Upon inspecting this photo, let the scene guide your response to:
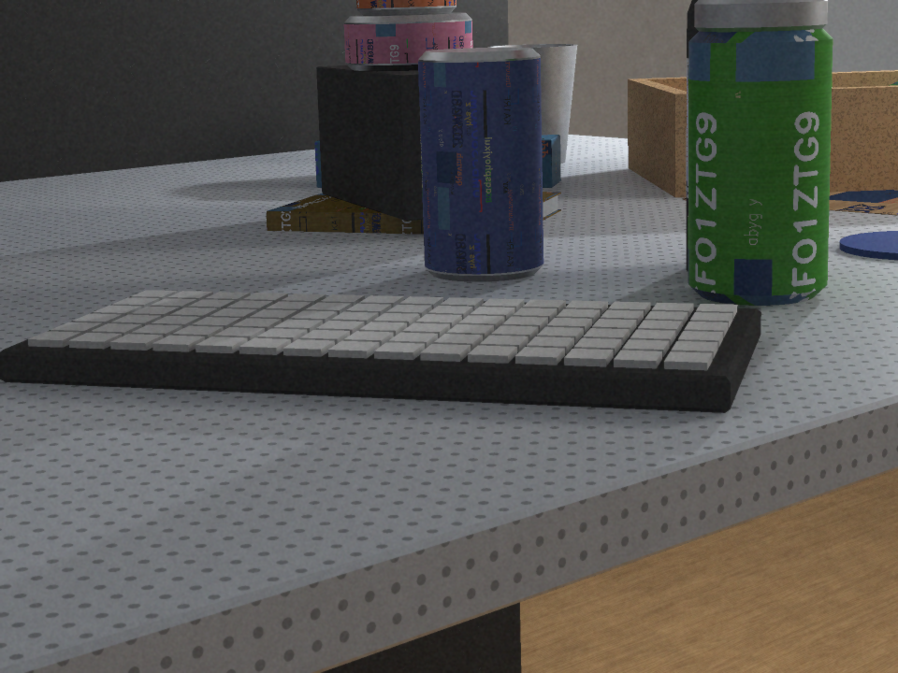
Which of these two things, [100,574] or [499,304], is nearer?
[100,574]

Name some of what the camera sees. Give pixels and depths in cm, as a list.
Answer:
- can (402, 39): 102.8 cm
- jar (759, 150): 76.0 cm

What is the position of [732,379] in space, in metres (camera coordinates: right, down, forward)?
(0.105, 0.016, 0.593)

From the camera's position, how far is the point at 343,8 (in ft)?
5.291

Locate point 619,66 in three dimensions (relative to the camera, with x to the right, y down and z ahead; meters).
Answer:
(0.583, -0.922, 5.492)

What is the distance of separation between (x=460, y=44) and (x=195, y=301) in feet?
1.206

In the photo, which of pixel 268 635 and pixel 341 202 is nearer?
pixel 268 635

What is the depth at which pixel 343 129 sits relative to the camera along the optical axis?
43.03 inches

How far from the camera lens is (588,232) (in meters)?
1.027

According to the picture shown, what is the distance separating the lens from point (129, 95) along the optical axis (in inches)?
58.03

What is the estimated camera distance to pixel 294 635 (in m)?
0.437

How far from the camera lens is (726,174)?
768 millimetres

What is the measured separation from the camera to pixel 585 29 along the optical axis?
5337 mm

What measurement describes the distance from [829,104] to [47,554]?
46.5cm

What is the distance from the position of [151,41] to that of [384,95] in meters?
0.534

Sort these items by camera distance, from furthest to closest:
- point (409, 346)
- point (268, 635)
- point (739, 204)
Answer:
1. point (739, 204)
2. point (409, 346)
3. point (268, 635)

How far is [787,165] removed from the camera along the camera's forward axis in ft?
2.498

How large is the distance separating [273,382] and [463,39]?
47.1 cm
